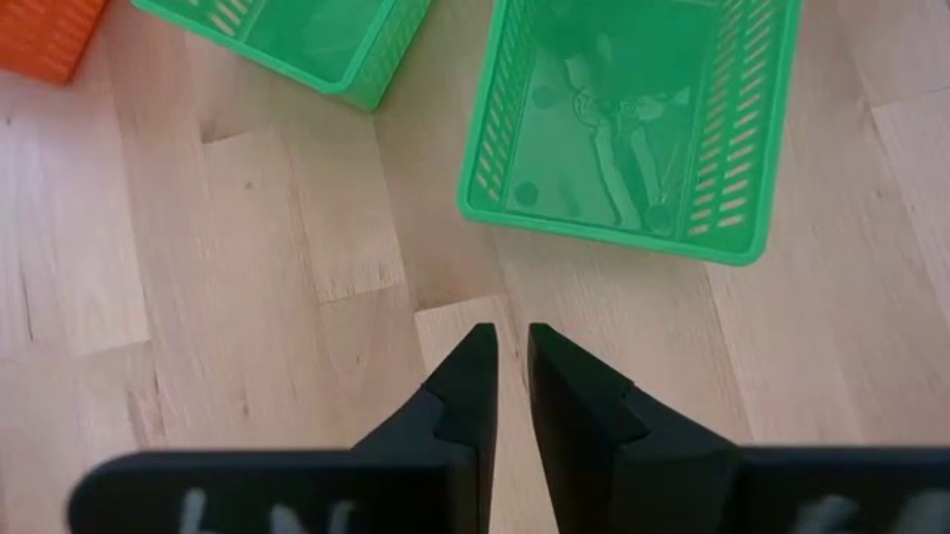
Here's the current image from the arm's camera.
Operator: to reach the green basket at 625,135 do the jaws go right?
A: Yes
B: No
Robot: A
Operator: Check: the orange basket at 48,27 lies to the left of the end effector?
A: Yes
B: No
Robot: A
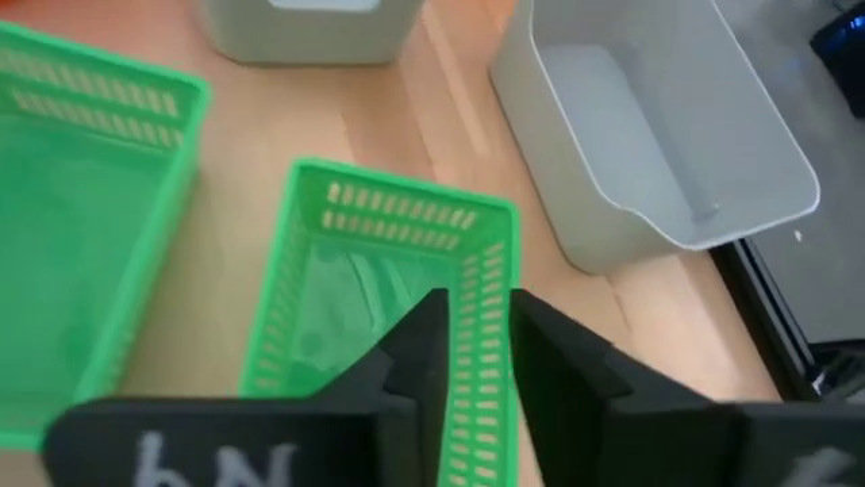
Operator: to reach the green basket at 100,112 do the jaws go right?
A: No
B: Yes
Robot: A
